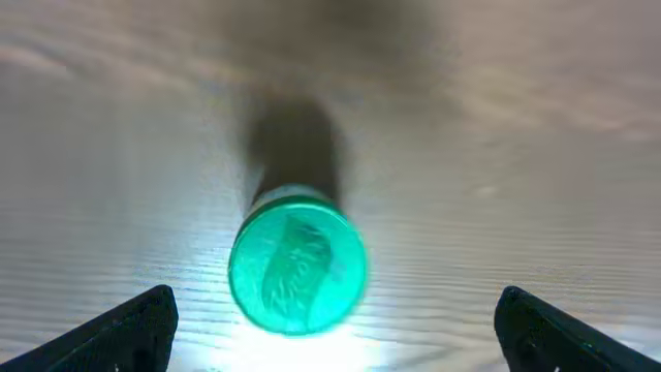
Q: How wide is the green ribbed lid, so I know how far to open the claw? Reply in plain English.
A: Just about 0.062 m.
